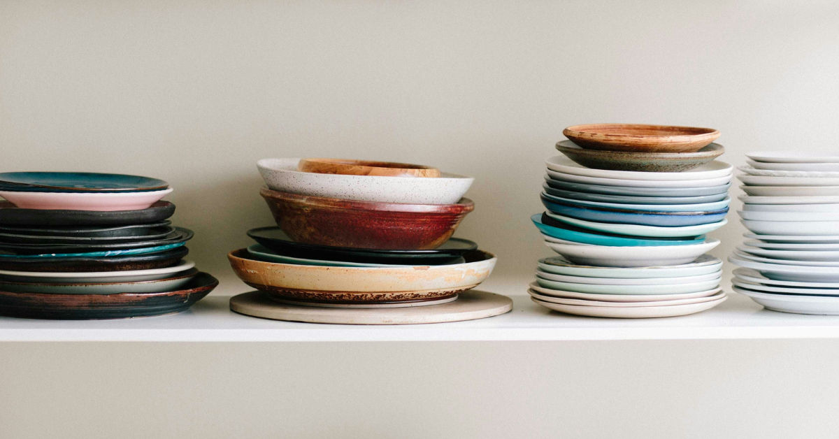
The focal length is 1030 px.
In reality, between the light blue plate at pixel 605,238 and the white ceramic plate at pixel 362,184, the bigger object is the white ceramic plate.
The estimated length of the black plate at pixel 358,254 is 9 inches.
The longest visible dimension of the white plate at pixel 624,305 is 9 inches.
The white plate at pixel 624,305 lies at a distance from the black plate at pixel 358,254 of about 11 inches.
